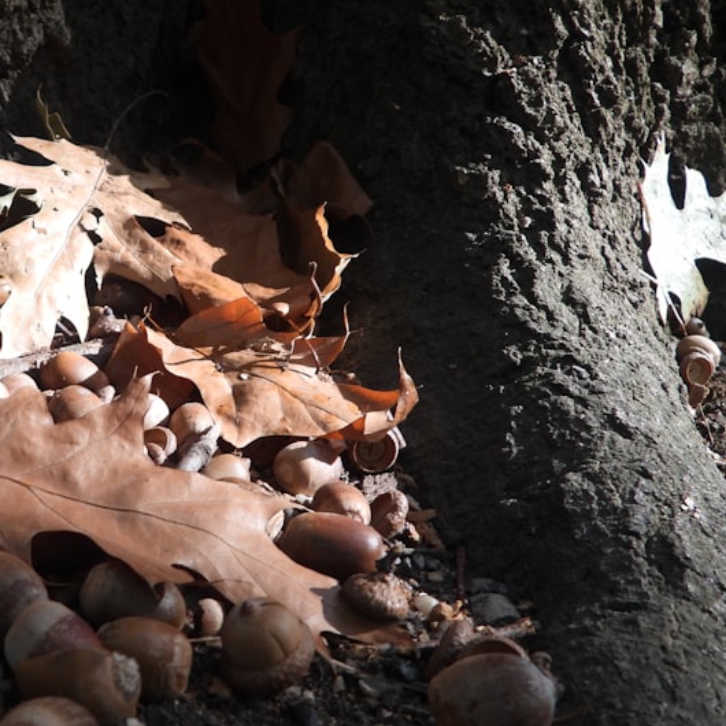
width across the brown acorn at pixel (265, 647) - 1.6 cm
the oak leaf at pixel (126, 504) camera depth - 26.0 cm
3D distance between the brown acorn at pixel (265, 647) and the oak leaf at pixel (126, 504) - 3.9 cm
